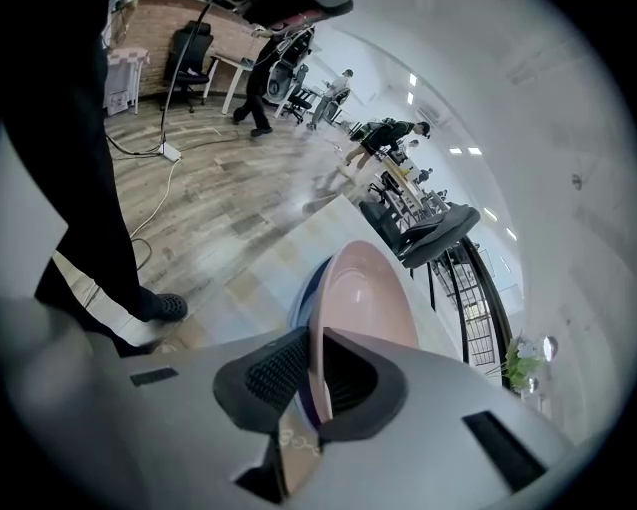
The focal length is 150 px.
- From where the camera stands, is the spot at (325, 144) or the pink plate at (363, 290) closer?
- the pink plate at (363, 290)
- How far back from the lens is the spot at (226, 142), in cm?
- 125.3 centimeters
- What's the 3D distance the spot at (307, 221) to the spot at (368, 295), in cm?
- 15.1 centimeters
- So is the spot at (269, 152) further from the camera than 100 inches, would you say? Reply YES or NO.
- NO
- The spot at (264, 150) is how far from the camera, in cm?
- 156.2 centimeters
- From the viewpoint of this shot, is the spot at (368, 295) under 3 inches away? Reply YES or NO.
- NO
